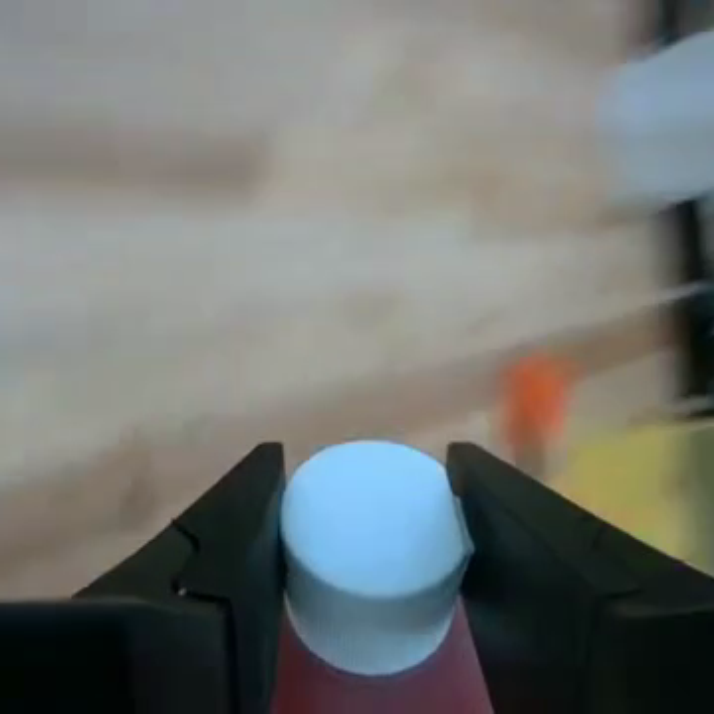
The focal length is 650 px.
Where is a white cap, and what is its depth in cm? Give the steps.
Location: (377, 544)
Edge pixels: (369, 441), (386, 672)
Size in the image = sqrt((386 - 369)^2 + (672 - 441)^2) = 232 px
Physical size ≈ 3.2 cm
Distance from the camera = focal length * physical size / size in the image = 650 * 3.2 / 232 = 9.0 cm
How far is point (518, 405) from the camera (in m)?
0.438
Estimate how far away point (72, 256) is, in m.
0.244
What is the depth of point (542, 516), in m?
0.077
